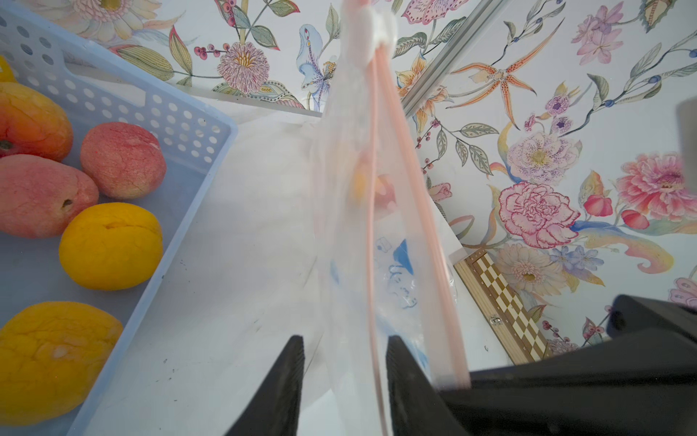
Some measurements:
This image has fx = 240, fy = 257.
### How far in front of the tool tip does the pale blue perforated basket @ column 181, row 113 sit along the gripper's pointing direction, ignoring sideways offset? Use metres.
0.220 meters.

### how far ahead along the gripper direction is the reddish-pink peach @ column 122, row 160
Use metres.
0.153 meters.

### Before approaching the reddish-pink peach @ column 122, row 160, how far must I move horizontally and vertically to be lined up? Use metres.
Left by 0.200 meters and up by 0.028 meters.

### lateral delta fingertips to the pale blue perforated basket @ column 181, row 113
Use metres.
Left by 0.178 meters.

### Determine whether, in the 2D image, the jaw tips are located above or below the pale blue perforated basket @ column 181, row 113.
Below.

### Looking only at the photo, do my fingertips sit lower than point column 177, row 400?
No.

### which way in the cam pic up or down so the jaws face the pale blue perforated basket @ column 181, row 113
Up.

